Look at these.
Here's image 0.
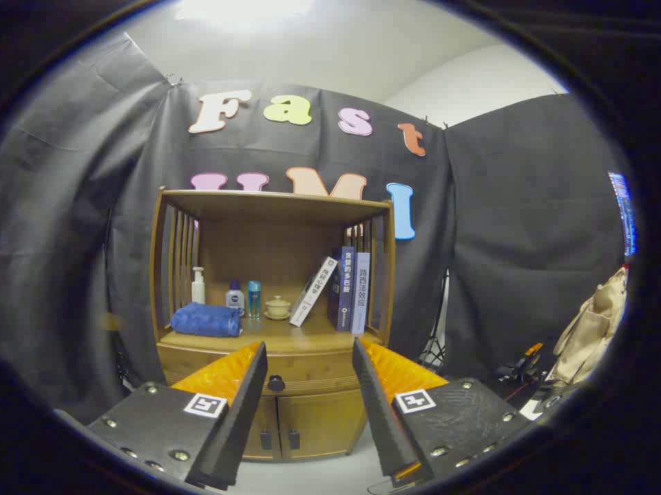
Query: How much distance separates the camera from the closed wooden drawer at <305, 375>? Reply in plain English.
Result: 42.1 cm from the camera.
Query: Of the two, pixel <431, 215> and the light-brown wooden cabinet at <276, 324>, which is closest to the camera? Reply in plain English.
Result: The light-brown wooden cabinet at <276, 324>.
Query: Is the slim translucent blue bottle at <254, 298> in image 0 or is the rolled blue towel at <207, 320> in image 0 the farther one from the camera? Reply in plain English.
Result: The slim translucent blue bottle, by depth.
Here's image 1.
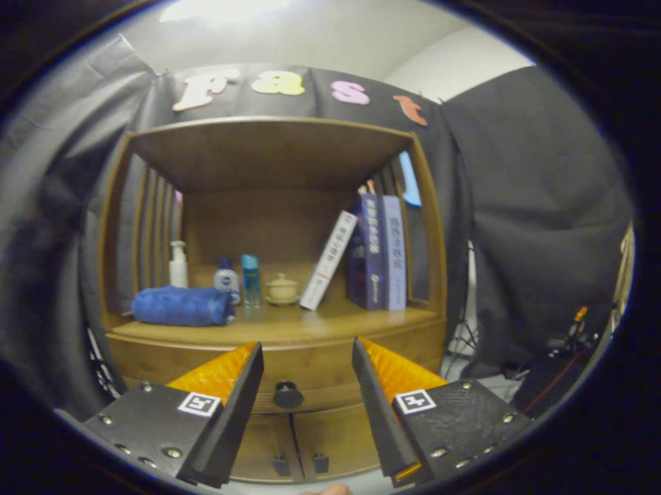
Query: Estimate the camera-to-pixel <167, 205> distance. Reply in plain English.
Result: I'd estimate 44.7 cm.
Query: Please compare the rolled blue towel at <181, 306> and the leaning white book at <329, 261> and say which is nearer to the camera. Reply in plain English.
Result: the rolled blue towel
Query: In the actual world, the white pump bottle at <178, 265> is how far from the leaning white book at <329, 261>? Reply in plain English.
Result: ~35.4 cm
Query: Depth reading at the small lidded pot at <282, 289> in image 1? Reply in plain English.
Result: It's 49.6 cm away.
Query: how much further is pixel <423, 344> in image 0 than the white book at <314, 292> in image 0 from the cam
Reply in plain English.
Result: Estimated 49.6 cm.
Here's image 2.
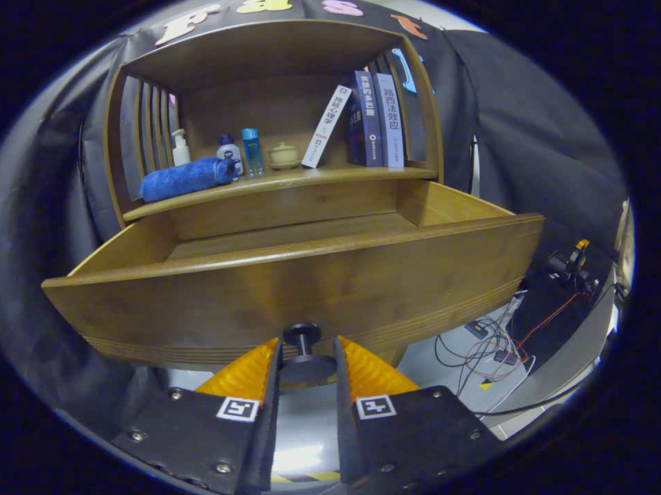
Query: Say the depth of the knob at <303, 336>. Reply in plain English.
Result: Roughly 14.4 cm.
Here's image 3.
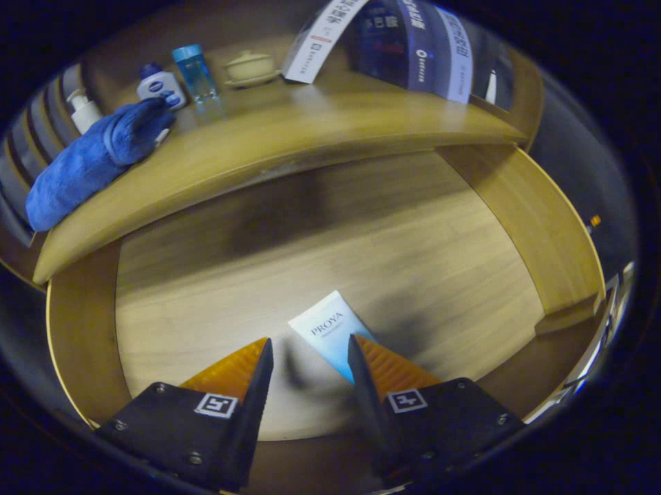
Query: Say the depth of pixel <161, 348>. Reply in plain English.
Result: Around 15.7 cm.
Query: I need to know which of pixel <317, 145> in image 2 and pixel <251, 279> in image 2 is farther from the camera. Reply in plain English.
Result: Farther: pixel <317, 145> in image 2
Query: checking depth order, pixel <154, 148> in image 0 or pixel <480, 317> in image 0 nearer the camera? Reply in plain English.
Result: Pixel <154, 148> in image 0 is nearer.
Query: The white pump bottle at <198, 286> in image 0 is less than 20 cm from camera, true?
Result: No.
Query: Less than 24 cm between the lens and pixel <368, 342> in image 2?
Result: Yes.
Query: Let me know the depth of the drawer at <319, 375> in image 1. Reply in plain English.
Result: Close to 25.5 cm.
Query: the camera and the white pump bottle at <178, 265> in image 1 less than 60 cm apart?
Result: Yes.
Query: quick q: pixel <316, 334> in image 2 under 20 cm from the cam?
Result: Yes.
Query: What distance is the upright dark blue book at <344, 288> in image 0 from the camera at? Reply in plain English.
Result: About 59.1 cm.
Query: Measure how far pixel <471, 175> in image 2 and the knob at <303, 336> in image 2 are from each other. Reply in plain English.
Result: I'd say 115.0 cm.
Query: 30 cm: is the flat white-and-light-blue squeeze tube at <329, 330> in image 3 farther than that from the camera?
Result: No.
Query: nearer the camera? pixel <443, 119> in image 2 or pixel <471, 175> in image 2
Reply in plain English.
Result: It's pixel <443, 119> in image 2.
